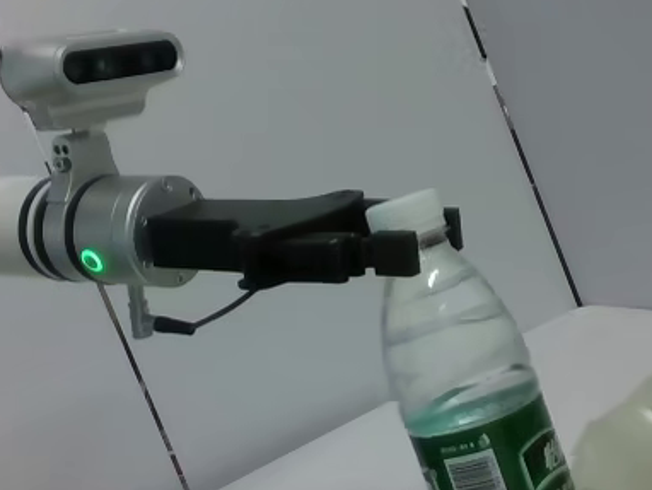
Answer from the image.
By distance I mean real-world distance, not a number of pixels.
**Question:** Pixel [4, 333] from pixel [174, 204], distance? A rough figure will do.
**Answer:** Around 16 in.

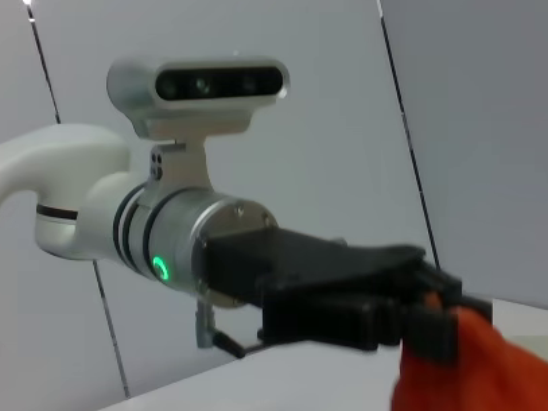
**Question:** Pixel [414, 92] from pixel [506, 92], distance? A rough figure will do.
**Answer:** Around 7 in.

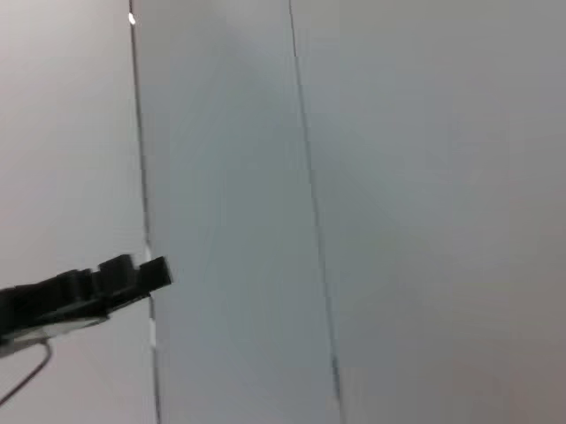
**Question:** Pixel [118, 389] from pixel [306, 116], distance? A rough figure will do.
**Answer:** Around 22 in.

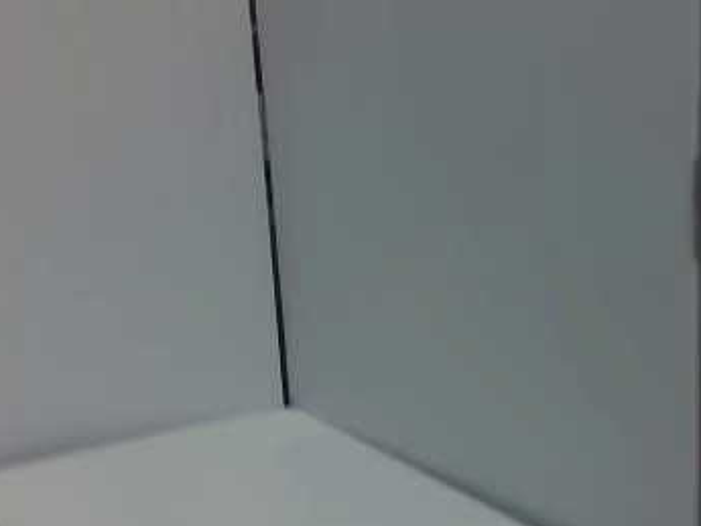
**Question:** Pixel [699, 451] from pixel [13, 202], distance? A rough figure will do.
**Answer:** Around 19 in.

